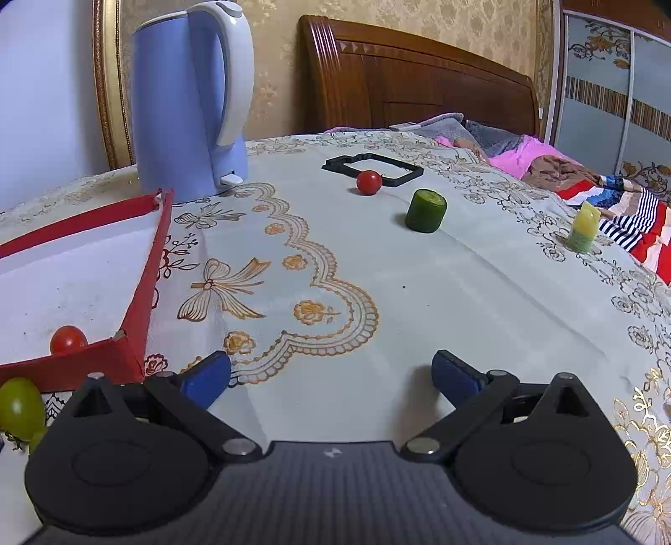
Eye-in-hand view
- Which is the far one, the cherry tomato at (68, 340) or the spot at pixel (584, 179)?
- The spot at pixel (584, 179) is the farther one.
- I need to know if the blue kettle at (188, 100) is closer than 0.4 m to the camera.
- Yes
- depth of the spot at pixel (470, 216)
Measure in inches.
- It's 11.7 in away.
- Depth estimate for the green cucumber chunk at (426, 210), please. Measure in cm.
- It's roughly 25.7 cm from the lens.
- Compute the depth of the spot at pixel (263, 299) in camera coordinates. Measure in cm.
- The spot at pixel (263, 299) sits about 19.5 cm away.
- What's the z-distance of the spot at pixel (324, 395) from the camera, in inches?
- Around 5.6 in.
